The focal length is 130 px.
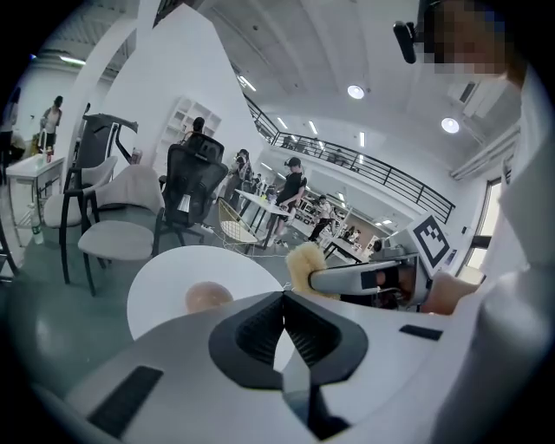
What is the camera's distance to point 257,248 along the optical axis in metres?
2.177

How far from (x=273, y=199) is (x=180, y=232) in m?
1.273

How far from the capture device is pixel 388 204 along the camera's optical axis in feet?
11.269

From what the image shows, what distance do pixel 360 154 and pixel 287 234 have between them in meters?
4.046

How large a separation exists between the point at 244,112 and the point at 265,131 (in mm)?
2776

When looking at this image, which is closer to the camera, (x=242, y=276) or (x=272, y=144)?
(x=242, y=276)

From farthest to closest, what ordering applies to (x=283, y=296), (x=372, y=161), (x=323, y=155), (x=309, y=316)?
(x=323, y=155), (x=372, y=161), (x=283, y=296), (x=309, y=316)

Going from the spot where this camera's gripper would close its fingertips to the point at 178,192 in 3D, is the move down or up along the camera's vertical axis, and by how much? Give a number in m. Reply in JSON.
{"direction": "up", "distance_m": 0.341}

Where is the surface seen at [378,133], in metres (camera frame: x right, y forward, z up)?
(3.247, 3.176, 2.963)

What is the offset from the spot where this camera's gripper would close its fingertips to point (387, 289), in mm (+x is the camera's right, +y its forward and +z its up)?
(114, 4, -21)

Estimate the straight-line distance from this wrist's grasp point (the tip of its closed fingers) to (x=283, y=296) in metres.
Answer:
0.014

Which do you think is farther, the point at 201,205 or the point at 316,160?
the point at 316,160

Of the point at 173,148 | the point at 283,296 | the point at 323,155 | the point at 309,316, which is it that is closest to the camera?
the point at 309,316

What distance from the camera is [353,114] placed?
3.123 metres

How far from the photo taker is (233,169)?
3.256 m

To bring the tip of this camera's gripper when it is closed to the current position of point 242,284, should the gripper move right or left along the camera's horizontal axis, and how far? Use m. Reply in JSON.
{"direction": "left", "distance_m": 0.142}

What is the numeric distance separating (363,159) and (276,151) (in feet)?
11.700

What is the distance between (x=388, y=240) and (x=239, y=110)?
12.692 ft

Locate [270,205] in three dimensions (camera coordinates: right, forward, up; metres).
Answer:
(-0.120, 1.833, 0.256)

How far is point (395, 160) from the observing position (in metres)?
3.549

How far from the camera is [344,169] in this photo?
13.174 feet

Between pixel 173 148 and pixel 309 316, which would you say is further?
pixel 173 148

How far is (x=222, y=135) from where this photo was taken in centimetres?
259.2

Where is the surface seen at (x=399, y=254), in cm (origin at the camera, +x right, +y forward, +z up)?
(14.9, 12.7, -3.8)

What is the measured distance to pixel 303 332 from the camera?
0.077m

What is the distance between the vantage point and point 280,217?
2.373m

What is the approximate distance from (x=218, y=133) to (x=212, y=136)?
0.627ft
